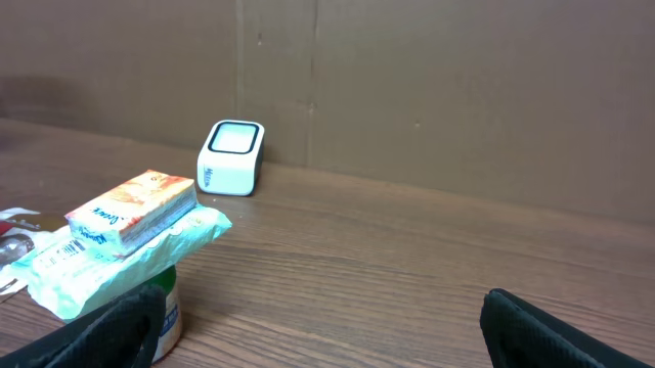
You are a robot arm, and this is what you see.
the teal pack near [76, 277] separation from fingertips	19.1cm
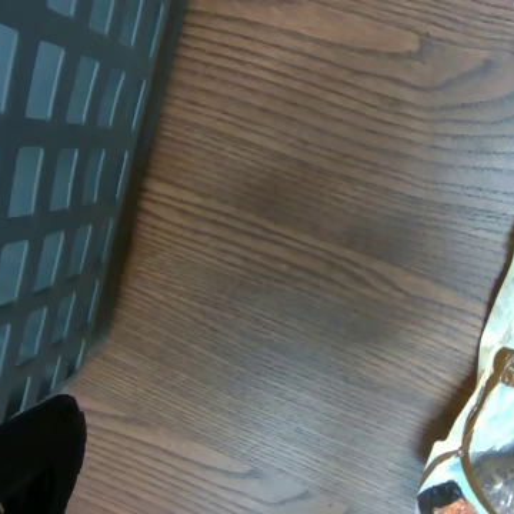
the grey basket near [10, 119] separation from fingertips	13.3cm
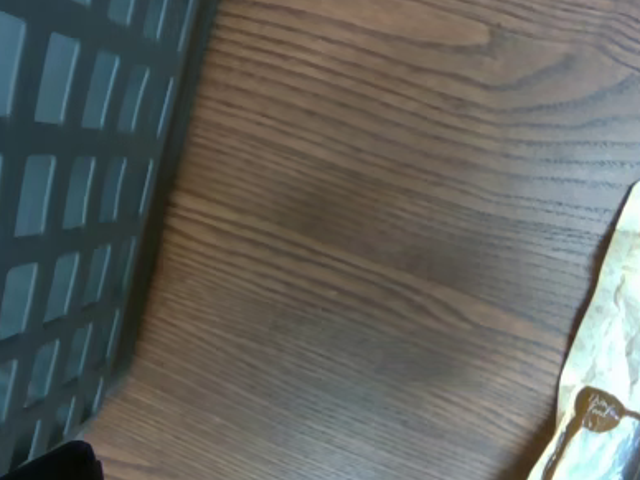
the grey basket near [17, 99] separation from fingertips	13.3cm
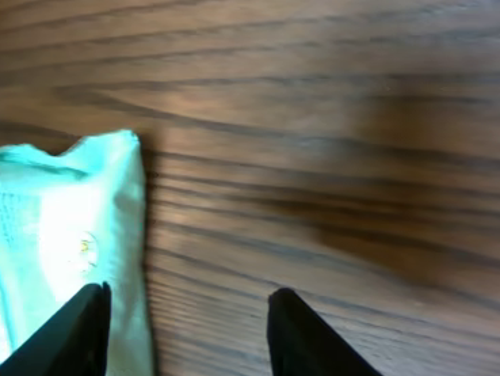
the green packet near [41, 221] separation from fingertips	5.1cm
